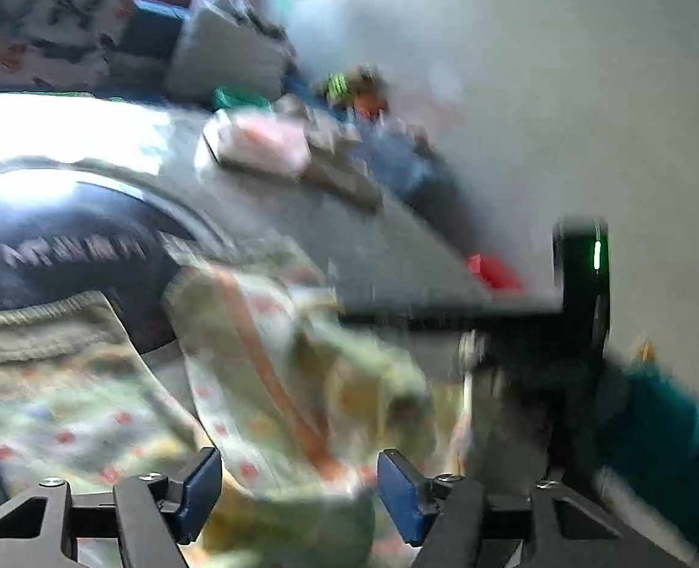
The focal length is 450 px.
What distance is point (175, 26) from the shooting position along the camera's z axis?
167.4cm

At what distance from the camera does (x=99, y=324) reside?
0.246 meters

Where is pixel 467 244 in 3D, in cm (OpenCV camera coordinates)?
(50.4, -17.6, 189.0)

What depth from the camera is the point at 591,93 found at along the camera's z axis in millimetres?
1509

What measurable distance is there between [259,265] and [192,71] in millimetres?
1743

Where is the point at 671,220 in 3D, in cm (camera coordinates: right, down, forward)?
(121.6, -28.6, 137.3)

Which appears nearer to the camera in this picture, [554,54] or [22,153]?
[22,153]

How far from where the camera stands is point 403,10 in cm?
195.9

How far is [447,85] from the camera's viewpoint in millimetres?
1883

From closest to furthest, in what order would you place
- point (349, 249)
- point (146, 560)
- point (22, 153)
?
1. point (146, 560)
2. point (22, 153)
3. point (349, 249)

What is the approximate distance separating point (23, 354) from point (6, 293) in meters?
0.056

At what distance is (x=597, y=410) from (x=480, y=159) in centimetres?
170.5

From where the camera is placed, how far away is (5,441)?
0.508ft

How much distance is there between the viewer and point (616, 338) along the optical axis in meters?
1.525

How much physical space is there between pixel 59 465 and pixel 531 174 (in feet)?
6.061

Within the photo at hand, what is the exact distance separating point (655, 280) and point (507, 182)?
716 mm

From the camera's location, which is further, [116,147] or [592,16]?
[592,16]

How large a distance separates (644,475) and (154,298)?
40.3 cm

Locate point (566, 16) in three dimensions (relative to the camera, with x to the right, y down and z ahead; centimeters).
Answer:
(94.3, -117.0, 151.3)

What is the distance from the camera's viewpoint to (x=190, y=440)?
220 millimetres

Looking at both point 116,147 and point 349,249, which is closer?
point 116,147

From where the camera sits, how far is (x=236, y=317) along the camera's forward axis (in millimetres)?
281

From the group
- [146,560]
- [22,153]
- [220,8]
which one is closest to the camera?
[146,560]
